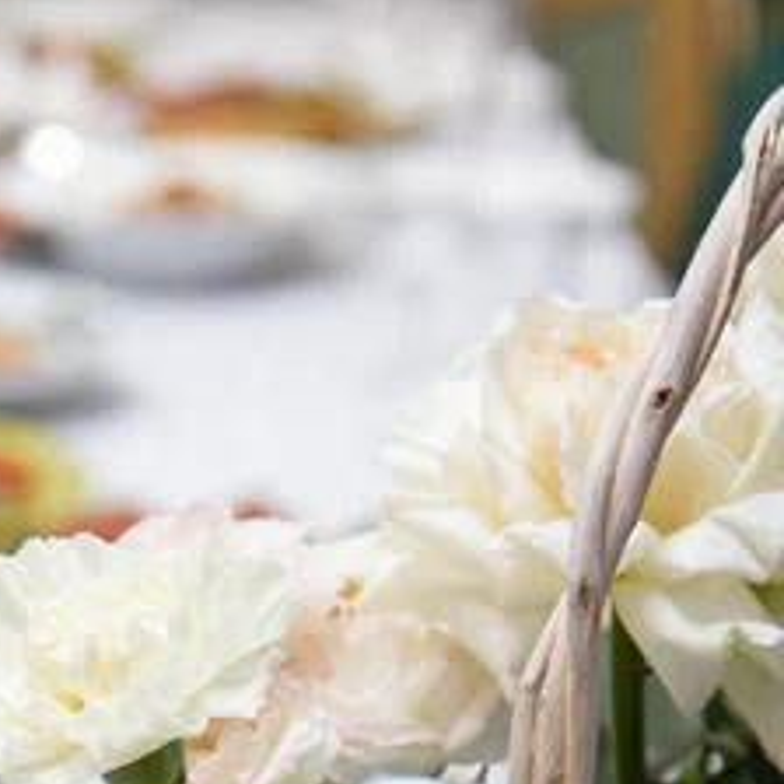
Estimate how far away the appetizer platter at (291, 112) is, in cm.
492.2
